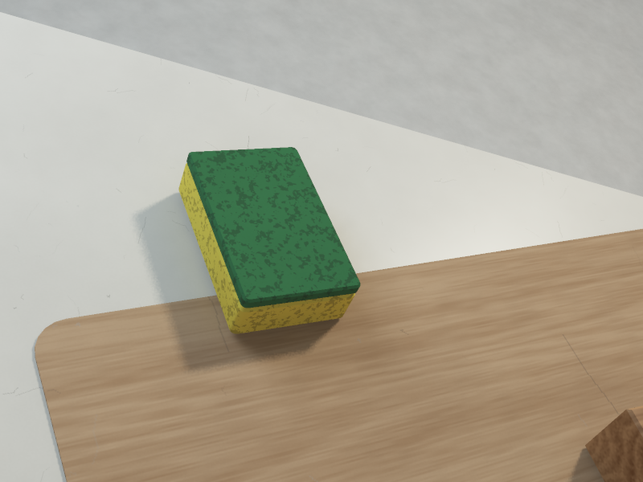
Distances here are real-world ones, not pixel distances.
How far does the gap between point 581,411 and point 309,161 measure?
0.188 m

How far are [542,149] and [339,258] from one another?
1.445 m

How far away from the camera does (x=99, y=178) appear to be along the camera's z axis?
0.414m

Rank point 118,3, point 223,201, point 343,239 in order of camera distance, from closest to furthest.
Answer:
point 223,201 < point 343,239 < point 118,3

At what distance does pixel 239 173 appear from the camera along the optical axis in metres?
0.406

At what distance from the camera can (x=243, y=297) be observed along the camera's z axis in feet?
1.184

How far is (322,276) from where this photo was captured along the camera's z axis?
38.1cm

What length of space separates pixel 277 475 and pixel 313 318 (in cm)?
7.7

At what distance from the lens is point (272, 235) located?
0.387m

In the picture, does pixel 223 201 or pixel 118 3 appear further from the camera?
pixel 118 3

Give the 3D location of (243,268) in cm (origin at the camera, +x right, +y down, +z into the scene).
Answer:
(-3.3, 1.2, 37.0)

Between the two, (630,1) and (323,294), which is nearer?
(323,294)

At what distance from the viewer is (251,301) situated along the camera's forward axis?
1.185 feet

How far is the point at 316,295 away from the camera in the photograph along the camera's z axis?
0.376 meters

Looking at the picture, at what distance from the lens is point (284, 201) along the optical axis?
0.404m

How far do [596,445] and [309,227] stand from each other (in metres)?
0.163

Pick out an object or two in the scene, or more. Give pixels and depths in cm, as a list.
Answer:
- sponge (266, 238): 38.5 cm

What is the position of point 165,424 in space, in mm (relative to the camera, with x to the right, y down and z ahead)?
(-61, 72, 342)
